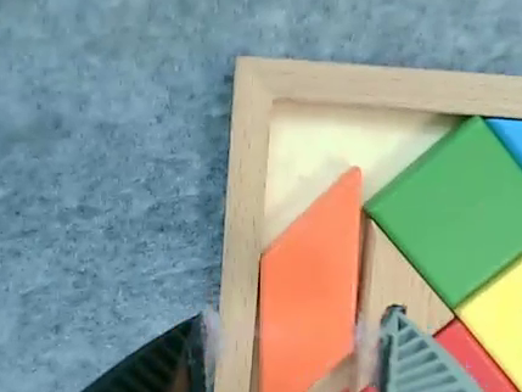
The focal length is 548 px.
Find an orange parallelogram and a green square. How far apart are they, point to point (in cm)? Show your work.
Orange parallelogram: pixel (308, 294), depth ≈ 14.4 cm
Green square: pixel (456, 207), depth ≈ 13.9 cm
Gap in the image plane ≈ 4.3 cm
Depth gap = 14.4 − 13.9 = 0.5 cm
Straight-line distance = √(gap in the image plane² + depth gap²) = √(4.3² + 0.5²) = 4.3 cm
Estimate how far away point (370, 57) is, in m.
0.14
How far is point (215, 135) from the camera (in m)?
0.15
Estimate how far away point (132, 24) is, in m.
0.14
